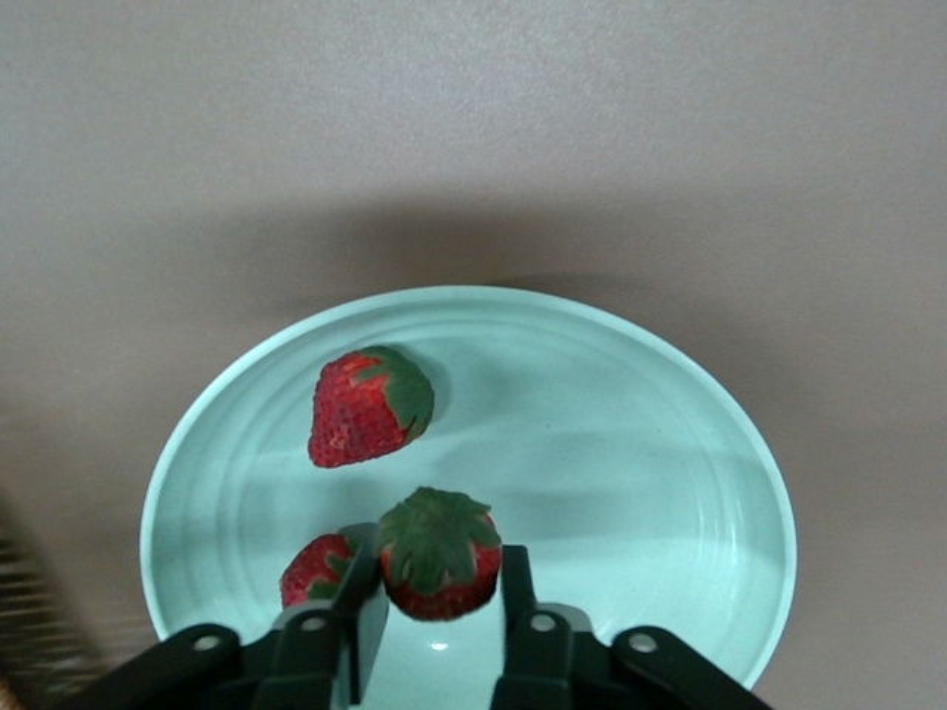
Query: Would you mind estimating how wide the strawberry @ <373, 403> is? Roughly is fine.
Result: 3 cm.
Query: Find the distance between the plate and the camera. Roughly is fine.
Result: 18 cm.
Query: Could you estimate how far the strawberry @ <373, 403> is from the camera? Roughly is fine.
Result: 15 cm.
